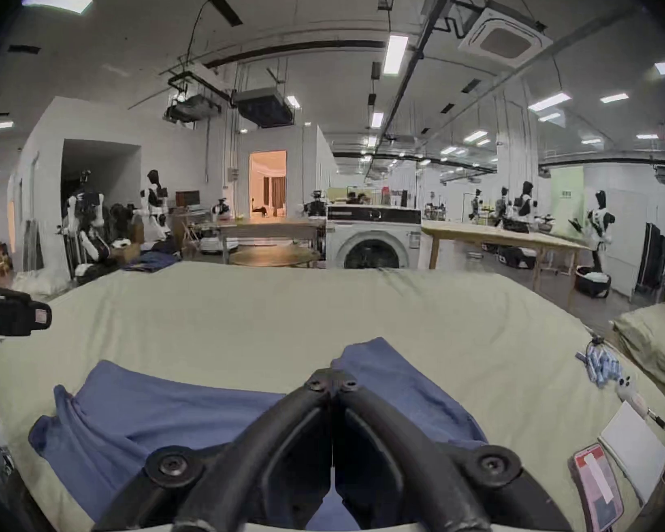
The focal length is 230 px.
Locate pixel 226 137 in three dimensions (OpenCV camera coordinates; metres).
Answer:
(-2.871, -3.494, 5.233)

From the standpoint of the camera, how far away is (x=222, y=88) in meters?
3.518

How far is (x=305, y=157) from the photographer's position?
19.351ft

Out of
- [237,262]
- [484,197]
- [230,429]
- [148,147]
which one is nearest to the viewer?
[230,429]

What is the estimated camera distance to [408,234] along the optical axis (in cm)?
134.8

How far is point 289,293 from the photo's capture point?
727 mm

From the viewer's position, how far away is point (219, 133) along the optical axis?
5.083 m

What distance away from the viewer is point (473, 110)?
5837mm

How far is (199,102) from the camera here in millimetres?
3888

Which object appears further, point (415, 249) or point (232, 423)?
point (415, 249)

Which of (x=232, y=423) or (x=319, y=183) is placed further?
(x=319, y=183)

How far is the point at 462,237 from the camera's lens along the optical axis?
1.292 metres

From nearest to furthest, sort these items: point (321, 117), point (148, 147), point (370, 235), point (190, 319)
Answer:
1. point (190, 319)
2. point (370, 235)
3. point (148, 147)
4. point (321, 117)

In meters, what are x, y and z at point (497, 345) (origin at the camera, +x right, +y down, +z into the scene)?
(0.379, 0.179, 0.419)

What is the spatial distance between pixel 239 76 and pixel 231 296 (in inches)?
277.70

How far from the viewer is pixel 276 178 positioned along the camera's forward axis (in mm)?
6800

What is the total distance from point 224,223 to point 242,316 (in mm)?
1275

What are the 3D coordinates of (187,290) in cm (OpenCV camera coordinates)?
(-50.9, 8.3, 70.2)

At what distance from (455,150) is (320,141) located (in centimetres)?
508.2

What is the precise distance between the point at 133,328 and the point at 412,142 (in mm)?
9256

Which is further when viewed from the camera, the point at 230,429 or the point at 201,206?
the point at 201,206

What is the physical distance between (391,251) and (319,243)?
0.579 metres

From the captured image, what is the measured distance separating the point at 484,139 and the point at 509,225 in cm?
719.8
